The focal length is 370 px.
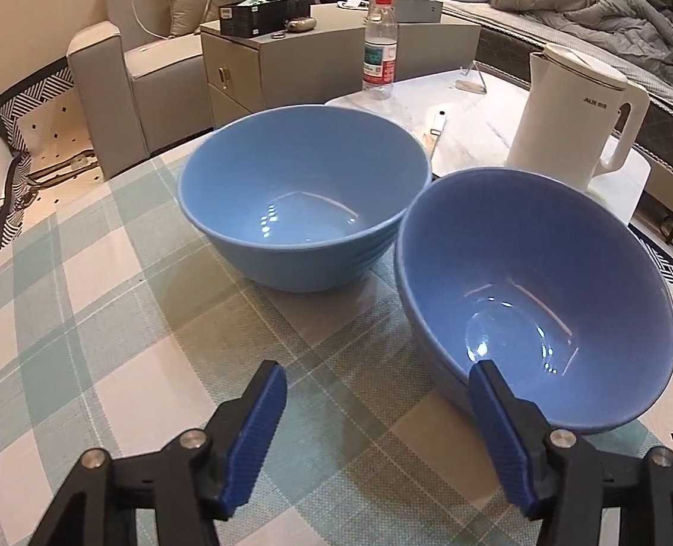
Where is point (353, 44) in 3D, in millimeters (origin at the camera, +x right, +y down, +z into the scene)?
(25, -504, 691)

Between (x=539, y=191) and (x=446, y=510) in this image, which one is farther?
(x=539, y=191)

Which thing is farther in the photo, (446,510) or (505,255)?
(505,255)

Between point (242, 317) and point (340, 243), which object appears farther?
point (242, 317)

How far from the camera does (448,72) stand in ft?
2.81

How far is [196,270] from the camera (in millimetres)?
281

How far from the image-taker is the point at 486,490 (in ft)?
0.56

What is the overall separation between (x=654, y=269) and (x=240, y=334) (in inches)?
10.80

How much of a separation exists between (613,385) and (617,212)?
48.8cm

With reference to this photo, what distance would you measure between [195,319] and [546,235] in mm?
254

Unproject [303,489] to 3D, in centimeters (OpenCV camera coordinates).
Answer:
(-2.2, 12.1, 17.7)

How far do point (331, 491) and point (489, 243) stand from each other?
183 mm

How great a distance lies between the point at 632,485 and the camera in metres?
0.05

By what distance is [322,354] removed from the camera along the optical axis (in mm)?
234

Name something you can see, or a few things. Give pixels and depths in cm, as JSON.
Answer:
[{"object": "checked cloth", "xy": [101, 376], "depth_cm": 21.8}]

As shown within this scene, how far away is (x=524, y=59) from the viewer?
1110 millimetres

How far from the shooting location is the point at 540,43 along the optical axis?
3.367ft

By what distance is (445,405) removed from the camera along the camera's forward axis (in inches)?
8.21
